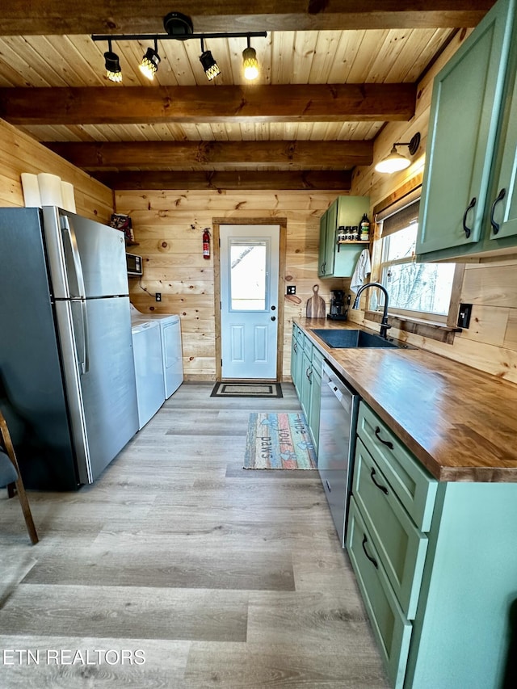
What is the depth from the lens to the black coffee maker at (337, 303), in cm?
343.0
